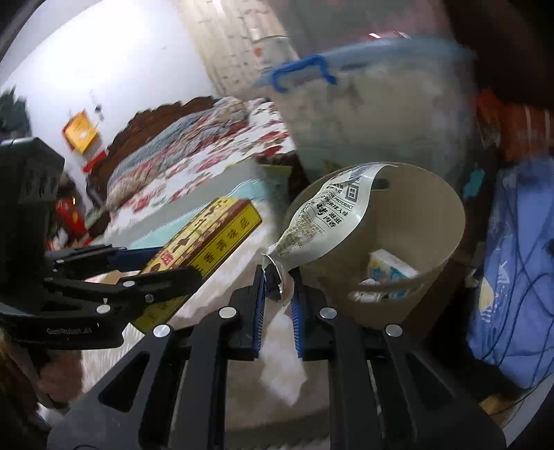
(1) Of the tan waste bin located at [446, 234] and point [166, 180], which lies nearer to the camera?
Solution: tan waste bin located at [446, 234]
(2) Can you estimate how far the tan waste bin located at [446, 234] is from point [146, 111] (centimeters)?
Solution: 258.1
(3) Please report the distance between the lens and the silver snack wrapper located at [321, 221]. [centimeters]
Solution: 12.0
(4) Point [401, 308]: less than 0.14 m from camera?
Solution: Nope
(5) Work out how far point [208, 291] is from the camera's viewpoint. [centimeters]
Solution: 20.6
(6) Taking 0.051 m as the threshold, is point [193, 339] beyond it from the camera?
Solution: Yep
